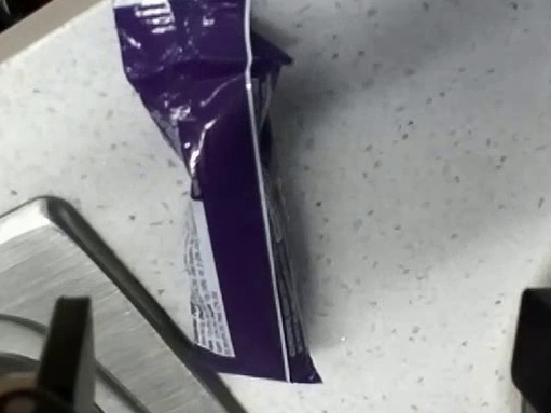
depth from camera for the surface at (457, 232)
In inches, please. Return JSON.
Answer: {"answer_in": 11.3}
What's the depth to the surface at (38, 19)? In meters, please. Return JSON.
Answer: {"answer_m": 0.239}
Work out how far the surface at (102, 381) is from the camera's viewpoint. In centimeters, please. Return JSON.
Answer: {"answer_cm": 29.6}
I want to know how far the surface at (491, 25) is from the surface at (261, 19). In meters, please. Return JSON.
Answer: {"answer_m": 0.069}
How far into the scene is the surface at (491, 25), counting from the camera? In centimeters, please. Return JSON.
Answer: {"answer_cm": 24.9}
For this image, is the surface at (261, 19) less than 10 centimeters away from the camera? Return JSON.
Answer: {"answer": false}
